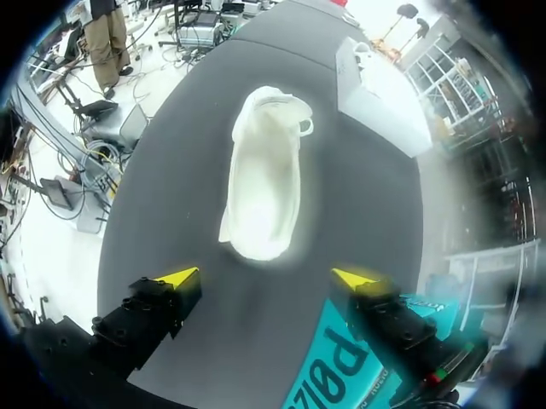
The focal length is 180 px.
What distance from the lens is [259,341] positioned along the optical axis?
23.1cm

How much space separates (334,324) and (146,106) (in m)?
1.667

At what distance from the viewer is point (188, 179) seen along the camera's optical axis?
0.261 metres

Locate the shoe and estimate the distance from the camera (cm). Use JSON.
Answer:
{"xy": [262, 183], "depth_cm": 18.5}

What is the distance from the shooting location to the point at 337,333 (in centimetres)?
20.2

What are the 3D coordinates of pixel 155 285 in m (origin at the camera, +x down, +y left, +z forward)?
(0.038, 0.054, 0.069)

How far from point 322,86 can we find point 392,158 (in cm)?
26.6

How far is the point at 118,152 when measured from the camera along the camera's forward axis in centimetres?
75.8

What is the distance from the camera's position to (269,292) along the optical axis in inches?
9.94

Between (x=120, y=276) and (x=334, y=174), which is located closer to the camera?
(x=120, y=276)

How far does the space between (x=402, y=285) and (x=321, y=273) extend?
252 millimetres

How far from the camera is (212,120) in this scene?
291mm

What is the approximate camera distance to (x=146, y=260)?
22.2cm

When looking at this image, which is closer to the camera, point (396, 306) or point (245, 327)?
point (396, 306)

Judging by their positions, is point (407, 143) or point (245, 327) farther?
point (407, 143)

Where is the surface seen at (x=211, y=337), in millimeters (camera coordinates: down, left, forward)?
(205, 87, 217)

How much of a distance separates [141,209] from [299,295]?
28.7 centimetres

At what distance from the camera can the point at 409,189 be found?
0.376m
